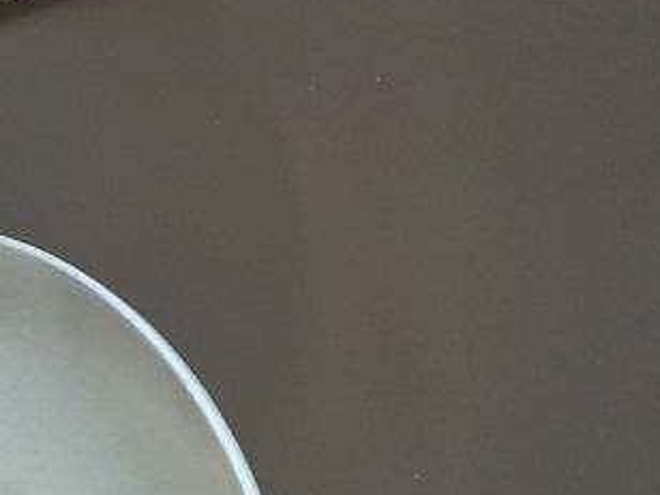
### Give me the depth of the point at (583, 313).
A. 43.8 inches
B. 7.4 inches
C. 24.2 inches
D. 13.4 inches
D

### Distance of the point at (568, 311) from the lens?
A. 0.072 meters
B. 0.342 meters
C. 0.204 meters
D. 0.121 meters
B

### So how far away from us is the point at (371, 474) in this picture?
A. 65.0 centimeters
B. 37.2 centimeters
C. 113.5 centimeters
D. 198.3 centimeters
B

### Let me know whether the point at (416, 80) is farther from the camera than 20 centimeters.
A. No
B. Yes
B

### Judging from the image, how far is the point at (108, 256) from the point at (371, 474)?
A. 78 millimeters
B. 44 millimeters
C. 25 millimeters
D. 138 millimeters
D

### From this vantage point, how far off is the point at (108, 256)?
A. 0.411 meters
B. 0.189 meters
A

